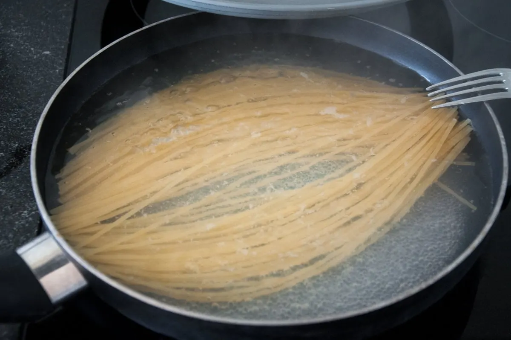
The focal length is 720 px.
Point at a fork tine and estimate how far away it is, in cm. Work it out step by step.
Location: (466, 78)
Edge pixels: (426, 88), (501, 69)
Apparent size = √((501 - 426)² + (88 - 69)²) = 77 px
Real size ≈ 4.9 cm
Distance = focal length · real size / apparent size = 720 · 4.9 / 77 = 45.8 cm
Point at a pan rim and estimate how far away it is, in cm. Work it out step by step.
Location: (259, 323)
Edge pixels: (37, 204), (488, 230)
Apparent size = √((488 - 37)² + (230 - 204)²) = 452 px
Real size ≈ 22.6 cm
Distance = focal length · real size / apparent size = 720 · 22.6 / 452 = 36.0 cm
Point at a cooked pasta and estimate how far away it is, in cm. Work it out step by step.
Location: (251, 178)
Edge pixels: (54, 222), (468, 132)
Apparent size = √((468 - 54)² + (222 - 132)²) = 424 px
Real size ≈ 26.7 cm
Distance = focal length · real size / apparent size = 720 · 26.7 / 424 = 45.3 cm
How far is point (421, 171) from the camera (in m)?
0.46
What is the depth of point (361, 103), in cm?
49.6
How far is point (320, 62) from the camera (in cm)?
52.9
